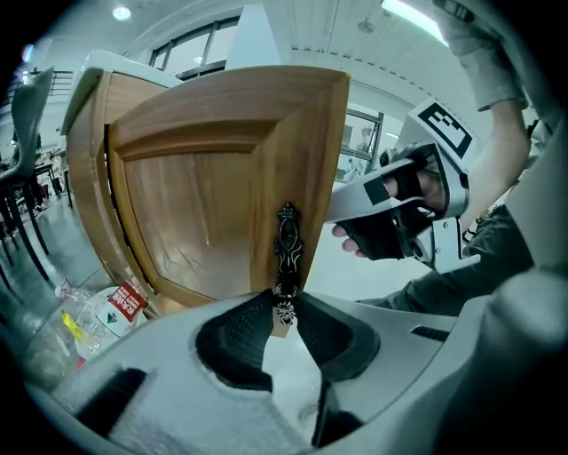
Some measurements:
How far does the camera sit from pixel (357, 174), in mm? I'd estimate 2630mm.
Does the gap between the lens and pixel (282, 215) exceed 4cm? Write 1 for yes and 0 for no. 1
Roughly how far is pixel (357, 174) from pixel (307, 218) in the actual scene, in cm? Somewhere around 319.8cm.
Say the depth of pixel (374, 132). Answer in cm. The camera is 220.0cm from pixel (374, 132).
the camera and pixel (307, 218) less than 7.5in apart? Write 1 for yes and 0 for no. 1
